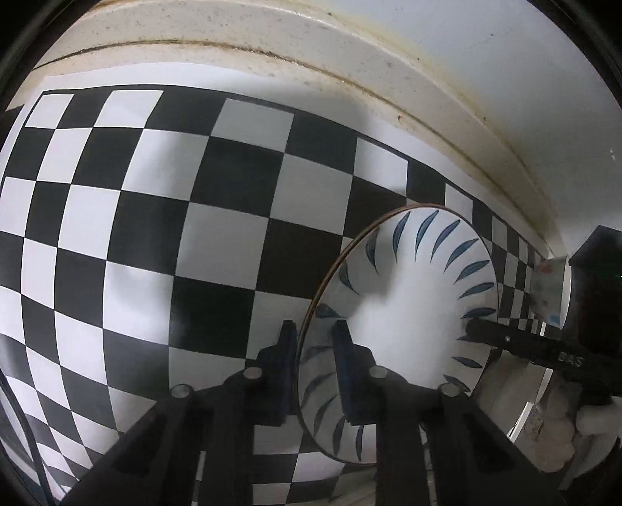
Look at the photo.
Tell me if the checkered tabletop at column 156, row 234 is farther away than the blue-petal plate at column 412, row 311. Answer yes or no. no
How far would I have to move to get from the blue-petal plate at column 412, row 311 to the checkered tabletop at column 156, row 234 in a straight line? Give it in cm. approximately 16.4 centimetres
Tell me if point column 179, row 127 is farther away than point column 378, row 416. Answer yes or no. yes
what is distance between point column 321, row 199 and point column 172, row 245
Give it in cm. approximately 8.7 centimetres
Depth to point column 172, row 245, please. Give it in cm. approximately 10.8 centimetres
What distance is point column 321, row 199 from the camera at? Give it in cm. approximately 13.5 centimetres
Quick one: point column 472, row 281 or point column 322, row 420, which is farther out from the camera? point column 472, row 281
